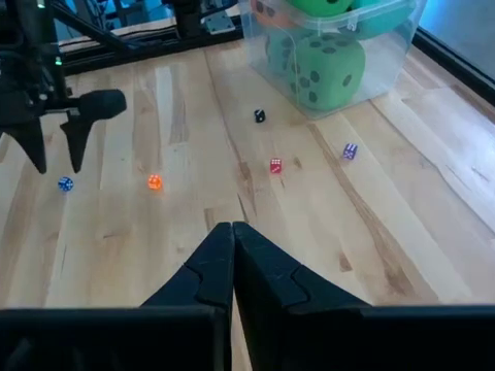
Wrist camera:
### After trading the spots of the orange die @ [156, 178] and the tiny red die @ [274, 164], which way would the orange die @ [156, 178] have moved in the picture, left or right?
right

### Suppose the camera faces due south. Is the tiny red die @ [274, 164] on the east or west side of the orange die @ [156, 178]?
west

### Suppose a camera move to centre the bright green die @ [327, 68] is too small. Which side of centre will the bright green die @ [327, 68] still be on, right or left?
right

